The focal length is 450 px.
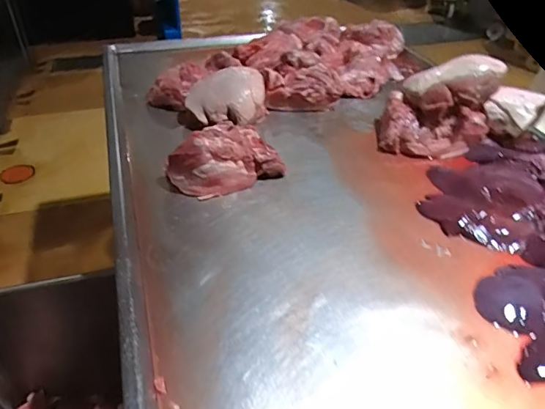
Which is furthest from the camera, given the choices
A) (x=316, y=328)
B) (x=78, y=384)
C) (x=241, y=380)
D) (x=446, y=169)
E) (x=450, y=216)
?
(x=78, y=384)

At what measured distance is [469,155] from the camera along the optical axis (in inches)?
45.66

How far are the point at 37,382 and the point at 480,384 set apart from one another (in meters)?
1.036

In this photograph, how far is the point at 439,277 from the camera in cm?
81.0

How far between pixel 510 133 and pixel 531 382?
0.656 metres

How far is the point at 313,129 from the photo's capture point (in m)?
1.234

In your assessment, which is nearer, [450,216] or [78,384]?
[450,216]

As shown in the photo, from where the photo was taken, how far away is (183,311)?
0.743 m

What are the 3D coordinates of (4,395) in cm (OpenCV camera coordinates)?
(-66.0, 47.0, 111.4)

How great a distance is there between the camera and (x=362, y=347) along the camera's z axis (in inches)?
27.90

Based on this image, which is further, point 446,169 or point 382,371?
point 446,169

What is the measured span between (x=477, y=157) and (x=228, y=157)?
0.654m

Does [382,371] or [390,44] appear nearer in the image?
[382,371]

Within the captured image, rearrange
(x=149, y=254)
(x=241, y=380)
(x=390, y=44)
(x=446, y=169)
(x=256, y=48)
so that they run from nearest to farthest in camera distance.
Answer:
(x=241, y=380) → (x=149, y=254) → (x=446, y=169) → (x=256, y=48) → (x=390, y=44)

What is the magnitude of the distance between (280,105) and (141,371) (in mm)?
835

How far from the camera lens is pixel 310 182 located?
3.375 feet

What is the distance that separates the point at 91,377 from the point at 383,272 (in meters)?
0.850

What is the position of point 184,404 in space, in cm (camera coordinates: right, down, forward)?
(-12.2, 27.8, 63.0)

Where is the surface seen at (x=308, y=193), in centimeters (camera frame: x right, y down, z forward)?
(7.9, -2.5, 100.0)

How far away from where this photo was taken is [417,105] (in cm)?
112.5

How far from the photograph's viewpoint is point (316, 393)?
2.127ft

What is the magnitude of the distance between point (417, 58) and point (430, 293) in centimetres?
114.8

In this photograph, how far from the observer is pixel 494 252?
0.858 m
